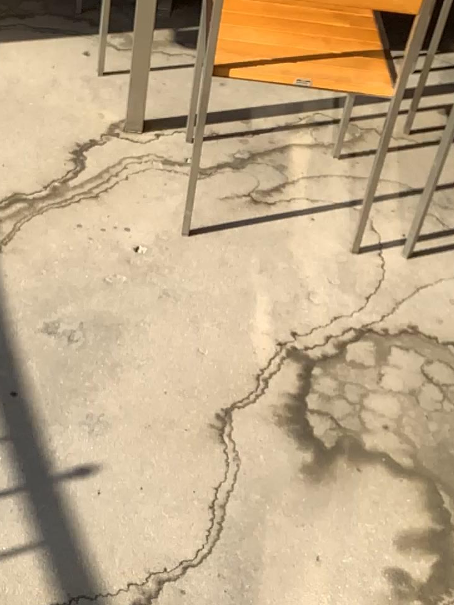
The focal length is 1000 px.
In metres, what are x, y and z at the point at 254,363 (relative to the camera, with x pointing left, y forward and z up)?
(-0.06, 2.17, -0.13)

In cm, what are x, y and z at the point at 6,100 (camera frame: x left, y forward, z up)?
(63, 286, 58)

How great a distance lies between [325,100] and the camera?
314 cm

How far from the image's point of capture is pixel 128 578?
1707 millimetres

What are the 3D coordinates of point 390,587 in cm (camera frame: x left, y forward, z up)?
(-29, 178, -50)

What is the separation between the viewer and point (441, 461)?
2.03m

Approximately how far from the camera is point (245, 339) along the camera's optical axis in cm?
222

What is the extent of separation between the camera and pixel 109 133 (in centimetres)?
280

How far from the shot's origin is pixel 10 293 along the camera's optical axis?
2220 mm

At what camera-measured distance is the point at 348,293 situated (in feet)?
7.90

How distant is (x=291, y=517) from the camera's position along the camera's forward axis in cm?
187

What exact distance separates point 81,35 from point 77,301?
1341mm

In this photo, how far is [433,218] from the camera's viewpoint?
8.90ft

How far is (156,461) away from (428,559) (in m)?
0.53
